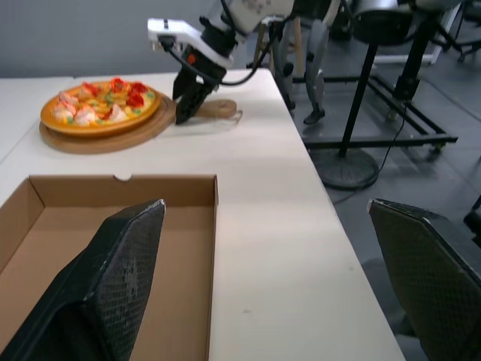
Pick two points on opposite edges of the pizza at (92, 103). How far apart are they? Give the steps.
Physical size ~ 14.8 cm
Edge pixels: (51, 110), (155, 95)
Apparent size = sqrt((155 - 51)**2 + (110 - 95)**2) = 105 px
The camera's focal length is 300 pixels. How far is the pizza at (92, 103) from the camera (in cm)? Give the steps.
Depth = focal length * physical size / apparent size = 300 * 14.8 / 105 = 42.3 cm
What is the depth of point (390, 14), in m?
0.34
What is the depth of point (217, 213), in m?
0.32
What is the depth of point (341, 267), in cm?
27.8
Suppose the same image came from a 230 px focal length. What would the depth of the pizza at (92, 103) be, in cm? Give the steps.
Depth = focal length * physical size / apparent size = 230 * 14.8 / 105 = 32.4 cm
